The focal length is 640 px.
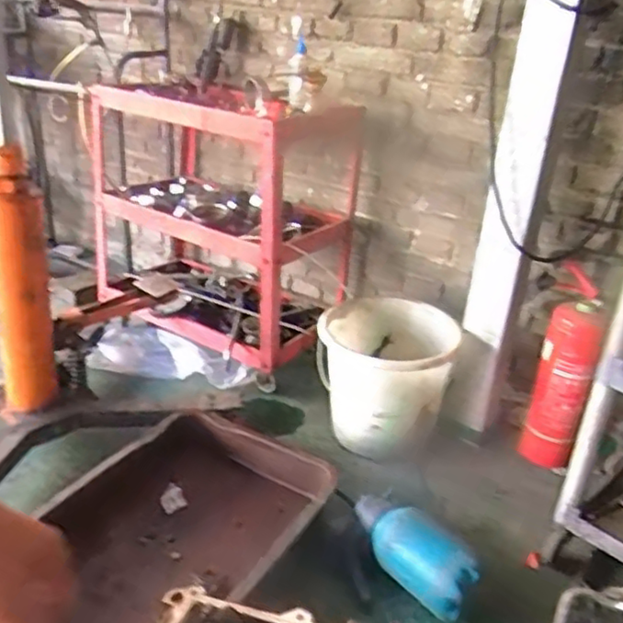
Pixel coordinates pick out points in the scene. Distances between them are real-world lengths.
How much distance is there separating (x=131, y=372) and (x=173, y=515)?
0.551 meters

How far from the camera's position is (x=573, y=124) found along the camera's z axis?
1.406 meters

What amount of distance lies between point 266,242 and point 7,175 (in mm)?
564

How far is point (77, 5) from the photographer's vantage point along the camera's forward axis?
1898mm

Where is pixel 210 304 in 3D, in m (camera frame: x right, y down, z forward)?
(-0.289, -0.020, 1.843)

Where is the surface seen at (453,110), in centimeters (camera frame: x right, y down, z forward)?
(33.3, -47.1, 150.5)

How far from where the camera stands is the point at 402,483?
1.450 m

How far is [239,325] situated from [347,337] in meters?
0.339

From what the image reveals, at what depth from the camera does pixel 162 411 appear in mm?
1492

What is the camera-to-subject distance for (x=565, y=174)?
138.8cm

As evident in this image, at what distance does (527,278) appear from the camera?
1.517 meters

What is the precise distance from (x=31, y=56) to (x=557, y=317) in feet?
5.632

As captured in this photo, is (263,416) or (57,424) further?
(263,416)

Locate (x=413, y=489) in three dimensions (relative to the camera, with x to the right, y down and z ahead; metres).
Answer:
(0.227, 0.397, 1.434)

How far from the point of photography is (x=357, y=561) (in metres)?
1.258

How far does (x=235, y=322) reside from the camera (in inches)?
70.08

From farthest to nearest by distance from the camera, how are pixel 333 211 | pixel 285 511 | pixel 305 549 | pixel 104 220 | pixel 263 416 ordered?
1. pixel 104 220
2. pixel 333 211
3. pixel 263 416
4. pixel 285 511
5. pixel 305 549

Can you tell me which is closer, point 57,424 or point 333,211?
point 57,424

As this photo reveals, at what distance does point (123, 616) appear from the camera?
3.678 ft

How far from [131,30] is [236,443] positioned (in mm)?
1235

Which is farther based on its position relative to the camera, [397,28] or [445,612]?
[397,28]

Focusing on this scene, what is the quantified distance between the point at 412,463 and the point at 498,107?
2.640 feet

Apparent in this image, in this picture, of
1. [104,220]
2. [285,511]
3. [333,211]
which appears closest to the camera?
[285,511]
